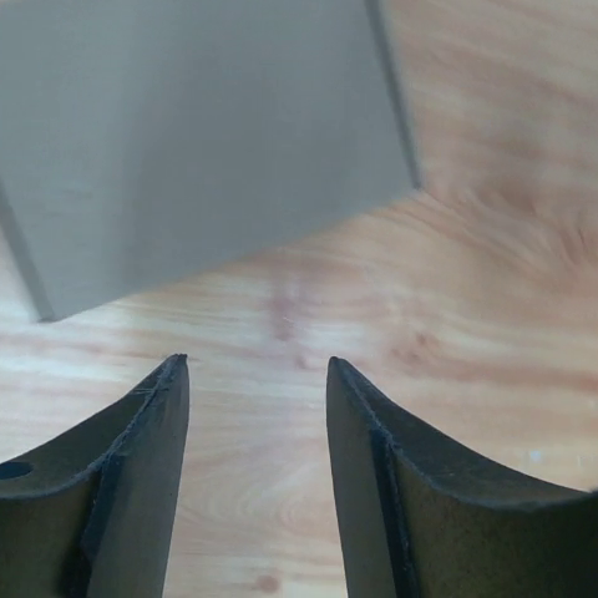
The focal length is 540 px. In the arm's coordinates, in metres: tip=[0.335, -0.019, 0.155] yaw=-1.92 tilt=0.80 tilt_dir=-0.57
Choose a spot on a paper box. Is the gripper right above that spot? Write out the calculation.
Paper box: at (178, 137)
Going straight down, the gripper lands at: (198, 305)
Offset right in the picture ≈ -0.010 m
Offset up in the picture ≈ 0.087 m
Picture right, in the arm's axes = (cos(yaw), sin(yaw)) = (cos(-1.92), sin(-1.92)) = (-0.342, -0.940)
Picture up, in the arm's axes = (-sin(yaw), cos(yaw)) = (0.940, -0.342)
Move = offset right × picture right + offset up × picture up = -0.010 × (-0.342, -0.940) + 0.087 × (0.940, -0.342) = (0.085, -0.020) m
Goal = tip + move = (0.335, -0.019) + (0.085, -0.020) = (0.420, -0.039) m
Distance to move = √(0.085² + (-0.020)²) = 0.087 m
Lined up (within 0.02 m)? 0.087 ≥ 0.02, so no
